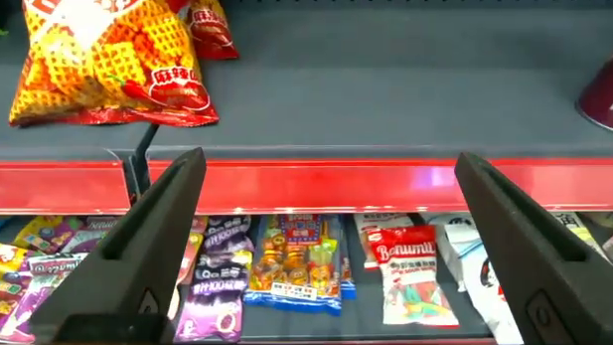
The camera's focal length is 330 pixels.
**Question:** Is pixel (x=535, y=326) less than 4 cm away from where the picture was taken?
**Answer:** No

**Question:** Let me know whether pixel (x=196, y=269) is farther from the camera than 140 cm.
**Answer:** No

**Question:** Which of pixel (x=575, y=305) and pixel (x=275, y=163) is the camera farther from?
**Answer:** Pixel (x=275, y=163)

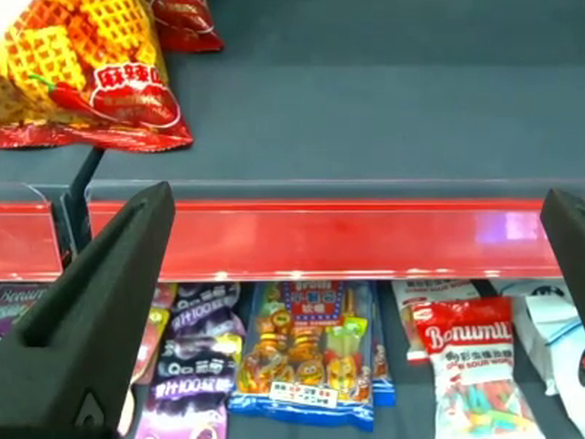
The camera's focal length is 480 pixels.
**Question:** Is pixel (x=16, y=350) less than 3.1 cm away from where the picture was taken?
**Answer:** No

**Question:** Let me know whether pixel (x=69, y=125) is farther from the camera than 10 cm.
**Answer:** Yes

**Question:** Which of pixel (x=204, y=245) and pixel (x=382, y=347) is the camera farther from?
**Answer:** Pixel (x=382, y=347)

